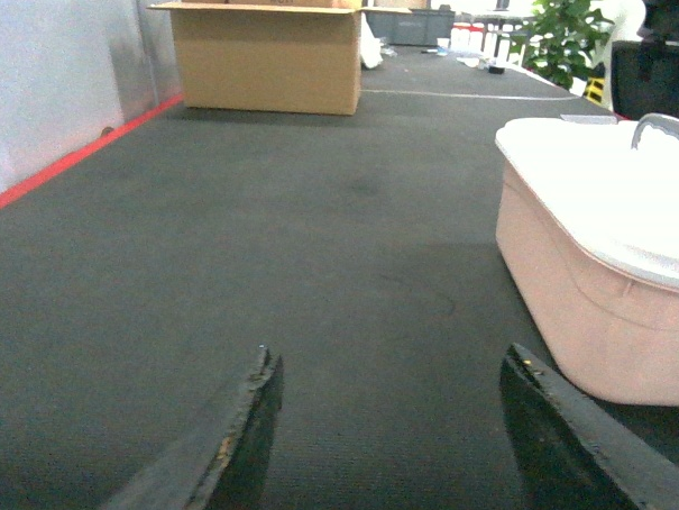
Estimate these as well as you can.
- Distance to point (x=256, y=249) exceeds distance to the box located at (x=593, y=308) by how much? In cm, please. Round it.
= 25
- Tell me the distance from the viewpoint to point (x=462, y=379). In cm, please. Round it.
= 39
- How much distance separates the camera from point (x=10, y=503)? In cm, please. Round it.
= 30
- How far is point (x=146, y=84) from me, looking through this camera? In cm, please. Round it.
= 119
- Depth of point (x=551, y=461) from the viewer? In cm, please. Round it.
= 8
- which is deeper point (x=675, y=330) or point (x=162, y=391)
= point (x=162, y=391)
